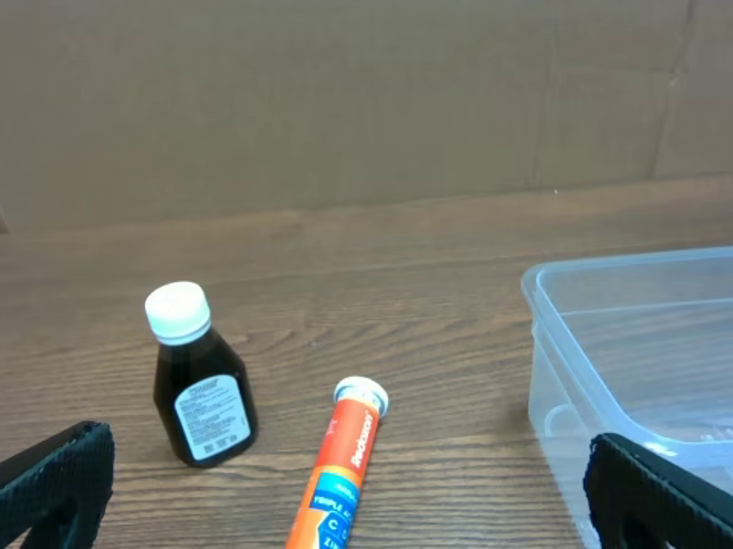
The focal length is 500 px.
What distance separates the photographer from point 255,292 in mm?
457

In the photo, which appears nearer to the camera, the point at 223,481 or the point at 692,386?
the point at 223,481

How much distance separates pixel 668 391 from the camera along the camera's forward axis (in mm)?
320

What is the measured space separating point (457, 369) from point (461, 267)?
0.469 ft

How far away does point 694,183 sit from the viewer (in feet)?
1.977

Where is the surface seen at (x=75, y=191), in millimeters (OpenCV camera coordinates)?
(-353, -101, 586)

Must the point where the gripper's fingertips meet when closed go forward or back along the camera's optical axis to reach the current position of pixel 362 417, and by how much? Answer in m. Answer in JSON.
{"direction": "forward", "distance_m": 0.189}

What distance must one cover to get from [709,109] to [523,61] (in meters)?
0.232

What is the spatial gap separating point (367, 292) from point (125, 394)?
211mm

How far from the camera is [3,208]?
0.591 meters

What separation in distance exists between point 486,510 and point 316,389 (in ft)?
0.444

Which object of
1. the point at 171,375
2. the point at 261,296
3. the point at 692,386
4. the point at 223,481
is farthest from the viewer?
the point at 261,296

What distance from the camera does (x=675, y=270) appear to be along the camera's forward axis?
269mm

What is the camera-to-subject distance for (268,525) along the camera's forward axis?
0.844ft

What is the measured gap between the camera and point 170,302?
0.818ft

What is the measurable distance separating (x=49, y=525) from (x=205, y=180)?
1.803ft

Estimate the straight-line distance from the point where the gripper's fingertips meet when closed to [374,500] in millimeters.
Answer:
193

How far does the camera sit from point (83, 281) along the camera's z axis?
49.6cm

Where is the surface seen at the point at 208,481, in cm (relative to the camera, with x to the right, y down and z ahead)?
(-9.2, 12.0, 28.2)

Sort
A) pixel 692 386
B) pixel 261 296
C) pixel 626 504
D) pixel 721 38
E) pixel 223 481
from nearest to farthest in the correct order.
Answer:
pixel 626 504 → pixel 223 481 → pixel 692 386 → pixel 261 296 → pixel 721 38

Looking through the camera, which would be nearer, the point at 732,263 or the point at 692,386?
the point at 732,263

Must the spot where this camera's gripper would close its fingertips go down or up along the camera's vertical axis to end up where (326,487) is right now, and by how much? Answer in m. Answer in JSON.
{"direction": "down", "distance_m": 0.071}

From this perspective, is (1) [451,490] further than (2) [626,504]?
Yes

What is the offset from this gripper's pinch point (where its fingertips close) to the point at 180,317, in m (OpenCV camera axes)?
(-0.090, -0.012, 0.153)

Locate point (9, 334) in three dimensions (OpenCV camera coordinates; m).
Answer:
(-0.314, 0.053, 0.421)

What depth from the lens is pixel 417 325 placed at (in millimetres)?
399

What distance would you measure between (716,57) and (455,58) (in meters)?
0.286
